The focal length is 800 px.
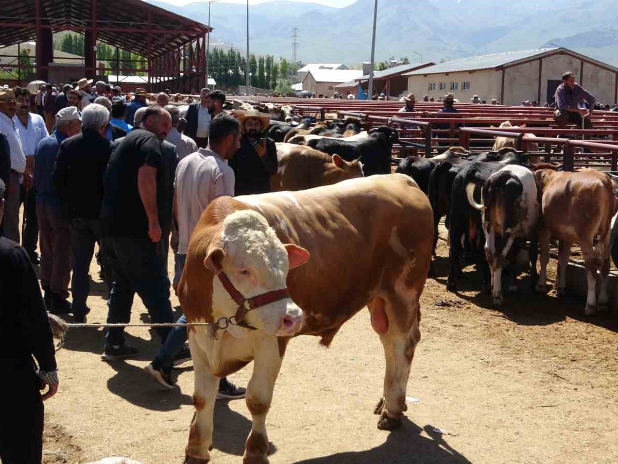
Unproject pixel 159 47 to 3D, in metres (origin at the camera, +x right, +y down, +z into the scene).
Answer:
(-10.24, -12.70, 55.31)

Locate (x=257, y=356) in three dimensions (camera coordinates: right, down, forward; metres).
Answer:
(-0.28, 0.67, 4.33)

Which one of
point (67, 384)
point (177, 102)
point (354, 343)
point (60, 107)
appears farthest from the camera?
point (177, 102)

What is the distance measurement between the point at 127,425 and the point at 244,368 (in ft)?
4.67

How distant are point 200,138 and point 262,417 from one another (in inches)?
400

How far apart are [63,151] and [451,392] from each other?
13.0 ft

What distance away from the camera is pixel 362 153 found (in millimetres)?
12742

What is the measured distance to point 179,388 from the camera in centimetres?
607

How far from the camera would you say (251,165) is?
7519 mm

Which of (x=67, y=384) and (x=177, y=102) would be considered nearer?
(x=67, y=384)

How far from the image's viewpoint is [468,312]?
8.74 m

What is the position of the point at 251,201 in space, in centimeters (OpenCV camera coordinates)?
(-33, -18, 468)

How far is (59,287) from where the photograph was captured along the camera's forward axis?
26.4 ft

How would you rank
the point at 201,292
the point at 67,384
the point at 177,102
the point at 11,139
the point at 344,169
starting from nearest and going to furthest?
1. the point at 201,292
2. the point at 67,384
3. the point at 11,139
4. the point at 344,169
5. the point at 177,102

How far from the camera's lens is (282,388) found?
6.03 metres

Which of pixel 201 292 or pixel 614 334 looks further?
pixel 614 334

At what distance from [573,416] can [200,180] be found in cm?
314

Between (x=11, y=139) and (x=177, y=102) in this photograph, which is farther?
(x=177, y=102)

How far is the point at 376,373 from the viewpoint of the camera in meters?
6.46

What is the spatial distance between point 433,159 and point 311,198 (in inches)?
276

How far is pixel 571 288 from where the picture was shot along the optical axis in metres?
9.48

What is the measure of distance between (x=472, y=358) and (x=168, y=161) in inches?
123

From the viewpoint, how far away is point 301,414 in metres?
5.54
